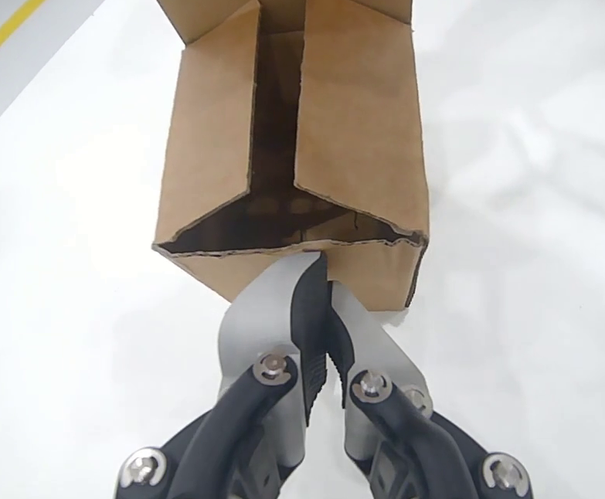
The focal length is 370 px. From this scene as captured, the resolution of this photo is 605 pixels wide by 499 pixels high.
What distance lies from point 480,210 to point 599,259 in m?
0.061

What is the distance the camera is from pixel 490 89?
21.4cm

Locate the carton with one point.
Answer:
(289, 130)

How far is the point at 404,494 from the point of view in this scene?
6.7 cm

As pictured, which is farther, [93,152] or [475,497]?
[93,152]

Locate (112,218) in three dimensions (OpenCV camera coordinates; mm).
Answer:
(-113, -18, 225)

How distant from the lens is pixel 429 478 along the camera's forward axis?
0.203 ft

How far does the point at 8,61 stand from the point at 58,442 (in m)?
1.695

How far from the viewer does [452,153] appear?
203mm

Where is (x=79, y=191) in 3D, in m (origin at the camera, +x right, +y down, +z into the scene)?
(-0.138, -0.036, 0.237)

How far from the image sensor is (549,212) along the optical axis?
181 millimetres

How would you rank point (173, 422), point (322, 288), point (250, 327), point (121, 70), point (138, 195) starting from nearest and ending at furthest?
point (250, 327), point (322, 288), point (173, 422), point (138, 195), point (121, 70)

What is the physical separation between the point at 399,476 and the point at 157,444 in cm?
14.6

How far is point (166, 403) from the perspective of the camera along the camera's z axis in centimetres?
17.9

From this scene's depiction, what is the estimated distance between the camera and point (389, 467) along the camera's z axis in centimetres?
7.1

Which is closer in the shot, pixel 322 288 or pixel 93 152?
pixel 322 288

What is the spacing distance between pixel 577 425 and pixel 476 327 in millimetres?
59

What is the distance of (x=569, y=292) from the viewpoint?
16.4 centimetres
